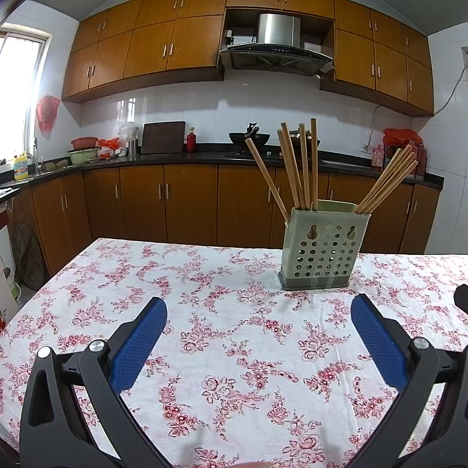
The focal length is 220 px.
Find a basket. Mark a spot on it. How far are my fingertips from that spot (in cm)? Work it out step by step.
Where the fingertips would meet: at (258, 292), depth ≈ 13.1 cm
Basket: at (323, 241), depth ≈ 33.7 cm
Forward = object depth − fingertip depth = 33.7 − 13.1 = 20.6 cm
Right of the fingertips ≈ 10.0 cm
Down from the fingertips ≈ -2.4 cm
Distance = √(forward² + right² + down²) = √(20.6² + 10.0² + (-2.4)²) = 23.0 cm
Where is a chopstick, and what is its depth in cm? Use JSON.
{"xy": [314, 203], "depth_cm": 30.8}
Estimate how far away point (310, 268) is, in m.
0.359
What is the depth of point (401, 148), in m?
1.691
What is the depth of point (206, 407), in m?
0.165
